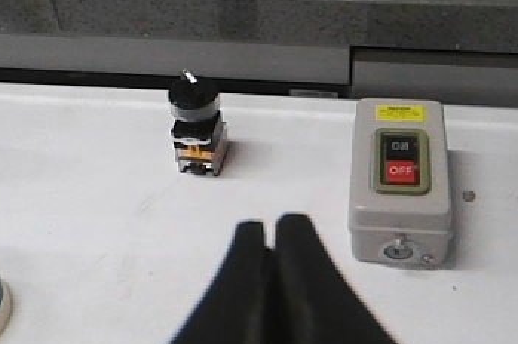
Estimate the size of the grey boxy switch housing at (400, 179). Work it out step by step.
Real span: about 10.6 cm
Opposite edges: (400, 100), (400, 266)
Span in the image = 266 - 100 = 166 px
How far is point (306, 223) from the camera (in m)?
0.108
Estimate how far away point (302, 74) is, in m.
0.569
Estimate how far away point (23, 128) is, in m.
0.564
